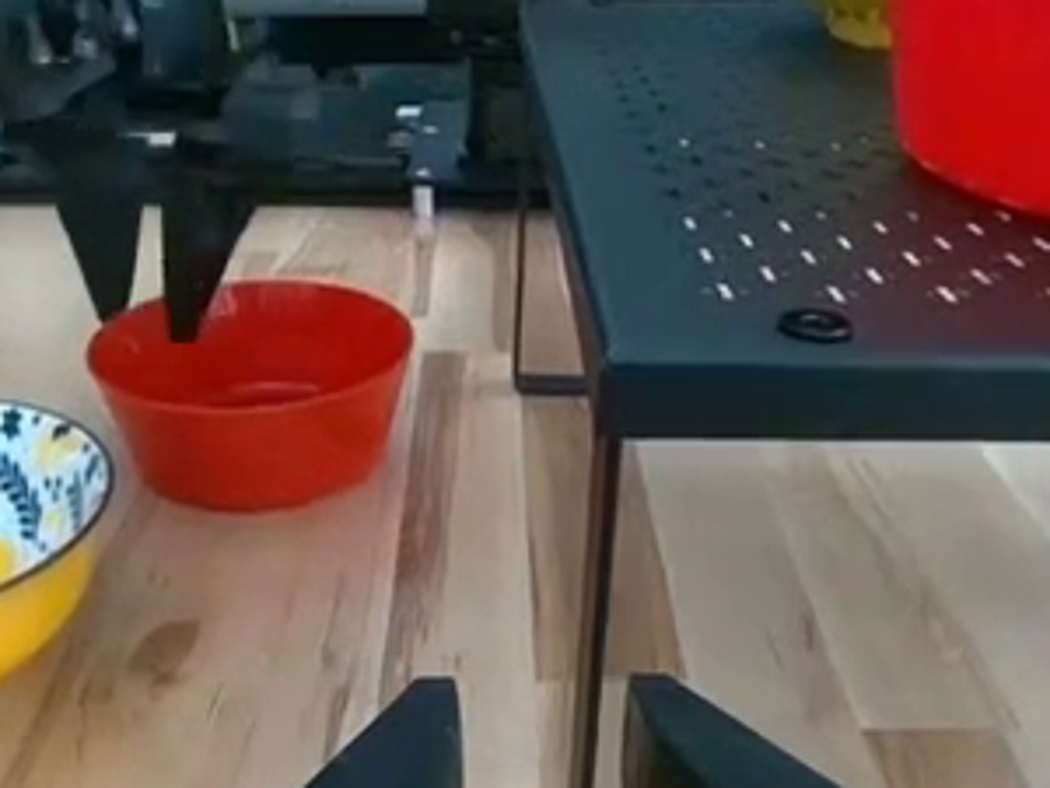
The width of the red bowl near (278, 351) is 9.8 centimetres.
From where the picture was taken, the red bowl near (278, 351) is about 46.5 centimetres away.
